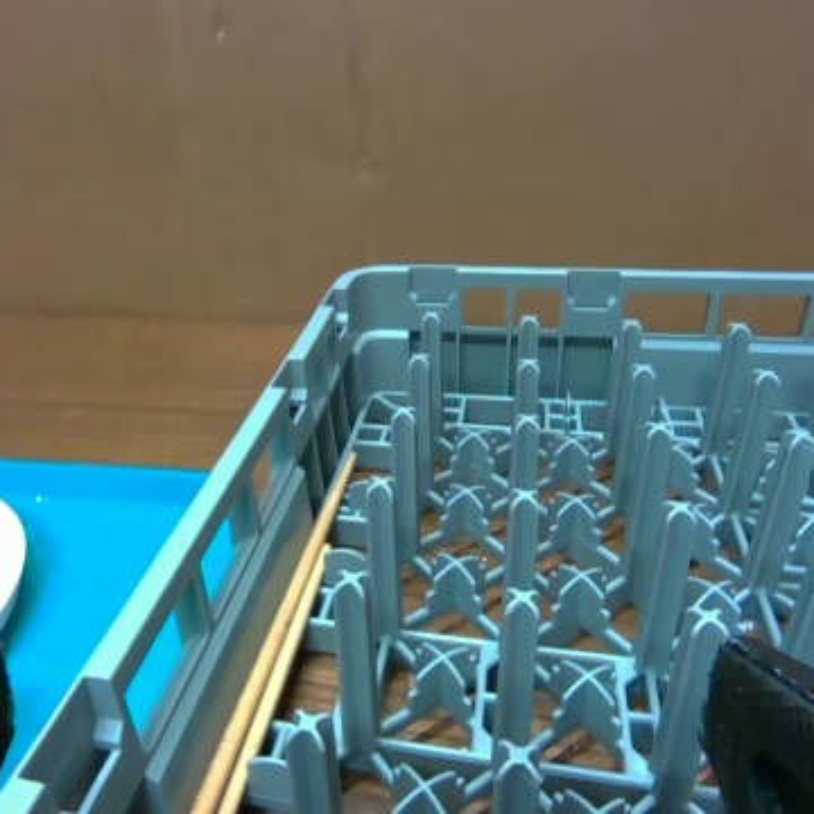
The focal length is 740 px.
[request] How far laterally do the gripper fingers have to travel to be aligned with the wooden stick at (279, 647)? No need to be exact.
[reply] left by 3 cm
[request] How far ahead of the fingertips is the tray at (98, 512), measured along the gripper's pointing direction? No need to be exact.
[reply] 28 cm
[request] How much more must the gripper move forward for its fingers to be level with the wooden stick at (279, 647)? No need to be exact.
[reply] 16 cm
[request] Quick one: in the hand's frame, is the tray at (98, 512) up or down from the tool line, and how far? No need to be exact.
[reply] down by 16 cm
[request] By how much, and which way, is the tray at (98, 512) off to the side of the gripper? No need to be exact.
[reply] left by 15 cm
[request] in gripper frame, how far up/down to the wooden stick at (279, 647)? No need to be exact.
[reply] down by 14 cm
